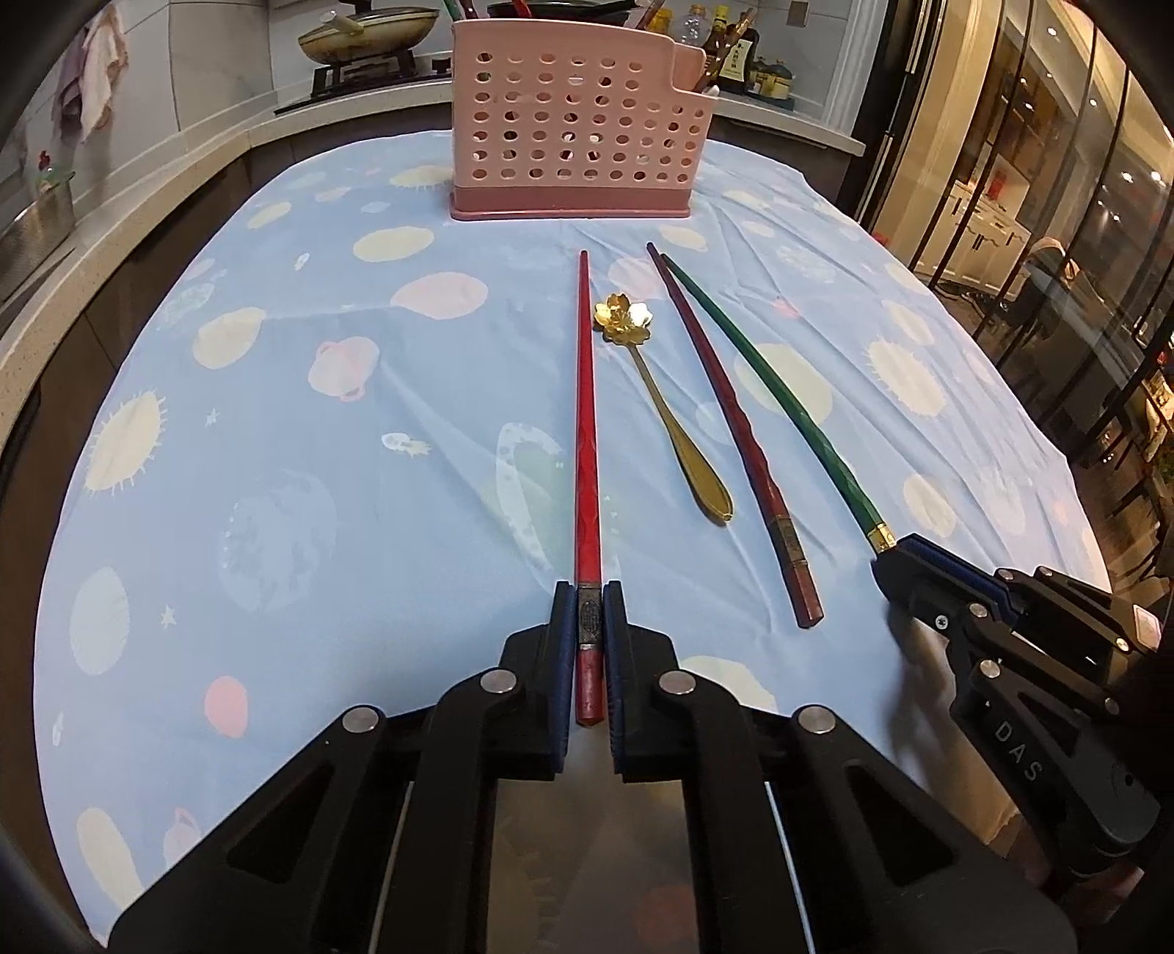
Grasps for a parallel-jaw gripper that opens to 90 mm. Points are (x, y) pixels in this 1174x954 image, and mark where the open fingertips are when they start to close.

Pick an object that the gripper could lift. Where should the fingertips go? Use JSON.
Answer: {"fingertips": [[607, 286], [634, 363]]}

